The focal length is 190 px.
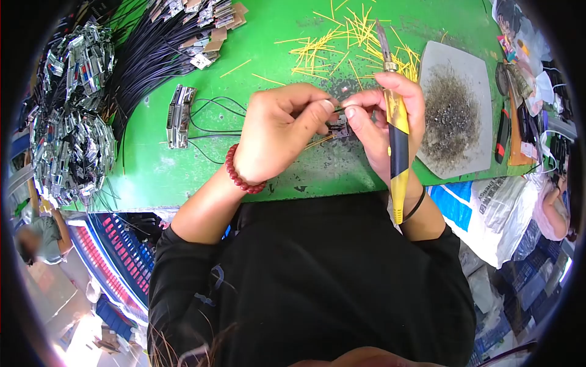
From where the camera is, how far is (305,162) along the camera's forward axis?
0.278 m

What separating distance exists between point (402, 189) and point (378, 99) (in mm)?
88

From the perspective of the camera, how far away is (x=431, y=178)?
285mm

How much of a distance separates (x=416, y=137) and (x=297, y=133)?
0.113m

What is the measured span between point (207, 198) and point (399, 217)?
0.216 meters

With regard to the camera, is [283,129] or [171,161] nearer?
[283,129]

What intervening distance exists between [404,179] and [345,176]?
0.135m

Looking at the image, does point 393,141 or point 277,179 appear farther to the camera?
point 277,179

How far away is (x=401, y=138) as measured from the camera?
0.478 feet

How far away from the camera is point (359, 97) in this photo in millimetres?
157

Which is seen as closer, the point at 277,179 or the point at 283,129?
the point at 283,129

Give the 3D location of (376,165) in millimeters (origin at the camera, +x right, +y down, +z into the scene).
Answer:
(84, -23, 183)

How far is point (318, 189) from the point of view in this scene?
294 mm

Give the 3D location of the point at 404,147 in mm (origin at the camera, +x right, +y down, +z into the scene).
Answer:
(99, -36, 149)

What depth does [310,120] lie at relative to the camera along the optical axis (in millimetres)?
160

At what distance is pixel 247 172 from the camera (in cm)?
17.3

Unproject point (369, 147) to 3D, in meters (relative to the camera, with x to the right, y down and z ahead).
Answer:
(0.071, -0.038, 0.170)

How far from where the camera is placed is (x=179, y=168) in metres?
0.280

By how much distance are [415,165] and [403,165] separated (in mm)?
165

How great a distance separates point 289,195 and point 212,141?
0.148m

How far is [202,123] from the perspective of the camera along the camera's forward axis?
0.251 m
